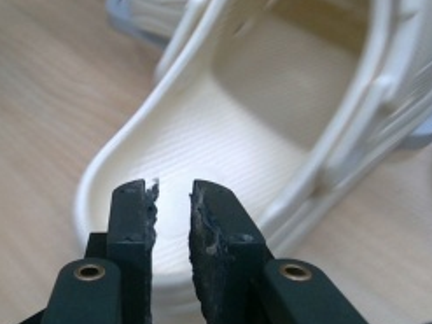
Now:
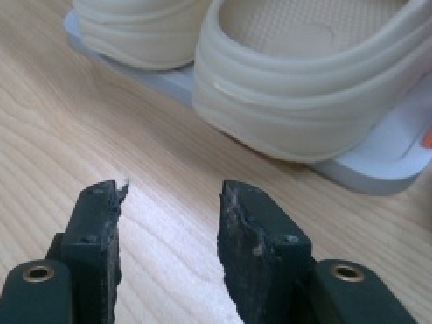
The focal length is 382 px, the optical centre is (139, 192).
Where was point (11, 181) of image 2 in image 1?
[78, 147]
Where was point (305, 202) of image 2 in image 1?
hidden
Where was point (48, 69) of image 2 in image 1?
[94, 48]
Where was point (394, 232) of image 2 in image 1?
[424, 177]
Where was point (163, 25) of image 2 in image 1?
hidden
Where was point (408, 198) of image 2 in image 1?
out of view
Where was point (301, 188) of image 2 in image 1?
hidden
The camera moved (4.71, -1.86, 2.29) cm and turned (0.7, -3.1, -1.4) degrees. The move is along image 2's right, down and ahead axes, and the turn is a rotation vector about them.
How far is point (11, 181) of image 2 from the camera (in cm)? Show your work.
Same point in image 1: (78, 147)
Lens distortion: small
Without the rotation = (78, 147) rotated by (-0.7, 3.1, 1.4) degrees = (100, 151)
Parallax in x = 100 - 11 = 89 px
Pixels from centre = 100 - 139 = -39 px
Depth = (focal length * move right - pixels from centre * move ahead) / parallax = (382 * 4.71 - (-39) * 2.29) / 89 = (1799.22 - (-89.31)) / 89 = 1888.53 / 89 = 21.2 cm
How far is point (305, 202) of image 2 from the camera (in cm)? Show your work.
Same point in image 1: hidden, so can't triangulate
Depth by eye ~ 17.8 cm
